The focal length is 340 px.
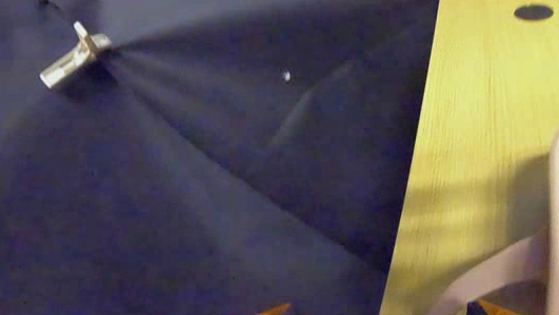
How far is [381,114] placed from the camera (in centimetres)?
46.6

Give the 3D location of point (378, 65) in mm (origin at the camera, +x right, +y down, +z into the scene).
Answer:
(138, -154, 468)

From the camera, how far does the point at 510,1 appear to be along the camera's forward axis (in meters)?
0.339

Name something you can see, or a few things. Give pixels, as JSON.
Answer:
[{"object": "black cloth wall", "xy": [182, 173]}, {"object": "wooden table", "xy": [486, 91]}]

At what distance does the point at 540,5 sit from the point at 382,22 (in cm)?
22.7

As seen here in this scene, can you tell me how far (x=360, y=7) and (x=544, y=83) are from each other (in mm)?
284

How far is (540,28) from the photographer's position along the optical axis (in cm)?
27.5

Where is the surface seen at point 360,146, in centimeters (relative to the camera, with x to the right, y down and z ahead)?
(11.0, -1.6, 45.5)

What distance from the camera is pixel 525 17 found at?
30.3cm

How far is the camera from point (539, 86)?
234 mm

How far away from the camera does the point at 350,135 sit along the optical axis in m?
0.462

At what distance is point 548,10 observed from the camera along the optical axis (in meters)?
0.287

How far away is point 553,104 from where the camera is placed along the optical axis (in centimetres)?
21.4

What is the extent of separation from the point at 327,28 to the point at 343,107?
5.09 inches
